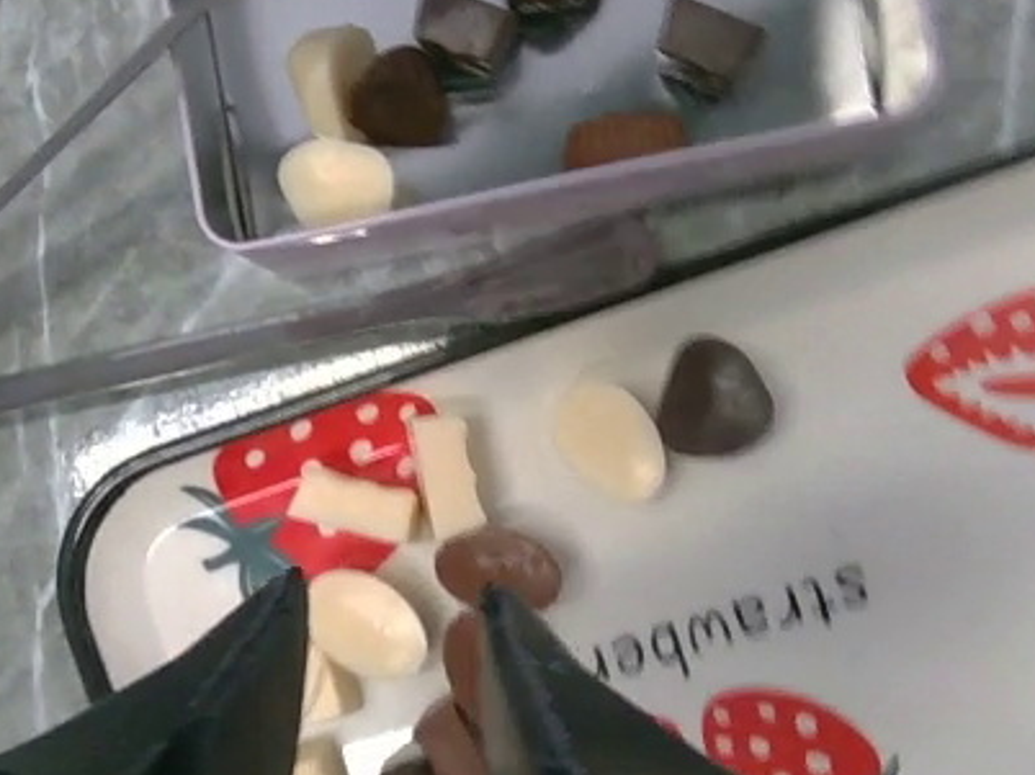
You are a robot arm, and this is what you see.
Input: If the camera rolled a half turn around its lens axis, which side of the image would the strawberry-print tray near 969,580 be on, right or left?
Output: Left.
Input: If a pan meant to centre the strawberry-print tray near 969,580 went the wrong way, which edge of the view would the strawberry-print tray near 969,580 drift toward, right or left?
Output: Right.
